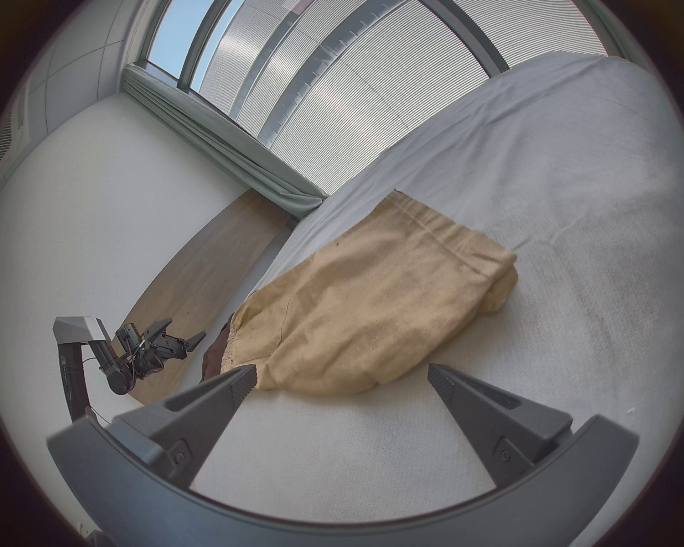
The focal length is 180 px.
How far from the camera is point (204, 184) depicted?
1.036 metres

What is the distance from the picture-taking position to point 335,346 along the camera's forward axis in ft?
0.457

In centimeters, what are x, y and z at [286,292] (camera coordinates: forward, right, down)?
(34.6, -10.4, 3.6)

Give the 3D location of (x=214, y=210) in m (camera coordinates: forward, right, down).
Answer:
(1.045, -0.839, -0.421)

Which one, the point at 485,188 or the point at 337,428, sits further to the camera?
the point at 485,188

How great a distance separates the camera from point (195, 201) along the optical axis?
3.178 feet

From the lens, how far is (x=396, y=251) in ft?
0.621

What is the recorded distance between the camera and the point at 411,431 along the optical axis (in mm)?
82

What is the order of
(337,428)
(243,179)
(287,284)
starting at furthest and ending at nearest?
(243,179) > (287,284) > (337,428)

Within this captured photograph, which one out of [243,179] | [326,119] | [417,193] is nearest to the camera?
[417,193]

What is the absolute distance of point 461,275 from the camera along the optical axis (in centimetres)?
10.4

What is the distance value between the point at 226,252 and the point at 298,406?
1087 mm

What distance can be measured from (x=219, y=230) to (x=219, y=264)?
236mm

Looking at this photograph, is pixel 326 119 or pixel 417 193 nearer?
pixel 417 193

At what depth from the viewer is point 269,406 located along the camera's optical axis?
0.201 metres

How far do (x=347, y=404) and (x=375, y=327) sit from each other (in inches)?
2.66

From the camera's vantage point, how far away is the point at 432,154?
0.324 m

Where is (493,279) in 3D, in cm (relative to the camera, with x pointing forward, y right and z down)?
(8.2, 8.2, 0.3)

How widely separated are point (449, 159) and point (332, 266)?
26.7cm

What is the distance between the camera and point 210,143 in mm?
944

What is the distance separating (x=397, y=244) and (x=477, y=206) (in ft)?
0.302

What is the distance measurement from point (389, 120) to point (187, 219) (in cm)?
132.9

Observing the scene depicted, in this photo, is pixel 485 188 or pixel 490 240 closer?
pixel 490 240
